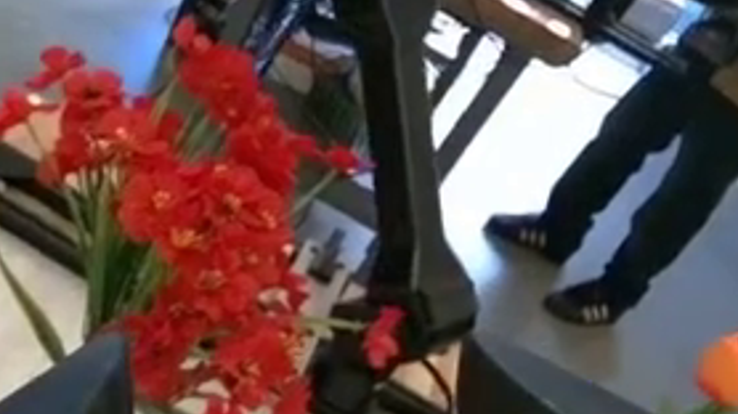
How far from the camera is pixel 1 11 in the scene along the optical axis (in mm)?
2471

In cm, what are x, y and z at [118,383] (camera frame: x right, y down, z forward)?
(-2.7, 1.9, 9.0)

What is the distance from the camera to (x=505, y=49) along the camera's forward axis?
188.6 cm

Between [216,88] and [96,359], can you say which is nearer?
[96,359]

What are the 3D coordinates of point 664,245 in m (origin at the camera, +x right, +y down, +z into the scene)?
(0.772, 0.105, 2.457)

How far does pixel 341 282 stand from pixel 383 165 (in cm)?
20.3

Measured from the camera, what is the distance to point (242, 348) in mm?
344

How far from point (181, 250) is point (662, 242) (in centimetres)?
226.2

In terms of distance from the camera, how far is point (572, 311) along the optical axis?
2.658 metres

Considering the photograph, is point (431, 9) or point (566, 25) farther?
point (566, 25)

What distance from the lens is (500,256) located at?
2.769 m

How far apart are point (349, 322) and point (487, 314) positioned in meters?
1.841

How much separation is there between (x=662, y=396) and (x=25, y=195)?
2.267 m

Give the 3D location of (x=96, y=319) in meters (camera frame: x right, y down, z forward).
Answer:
(-0.149, 0.062, 0.454)

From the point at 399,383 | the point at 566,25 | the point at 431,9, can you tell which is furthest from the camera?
the point at 566,25

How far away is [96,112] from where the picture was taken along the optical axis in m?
0.405

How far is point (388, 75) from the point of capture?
639 mm

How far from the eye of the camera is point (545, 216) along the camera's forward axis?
9.137 feet

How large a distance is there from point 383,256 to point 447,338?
0.252 feet

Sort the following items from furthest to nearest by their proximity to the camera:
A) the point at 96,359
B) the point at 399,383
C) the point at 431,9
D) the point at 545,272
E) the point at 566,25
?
the point at 545,272, the point at 566,25, the point at 399,383, the point at 431,9, the point at 96,359

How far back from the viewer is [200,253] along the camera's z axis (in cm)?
35.8

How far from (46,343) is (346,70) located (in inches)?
75.29

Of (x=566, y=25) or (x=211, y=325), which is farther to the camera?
(x=566, y=25)
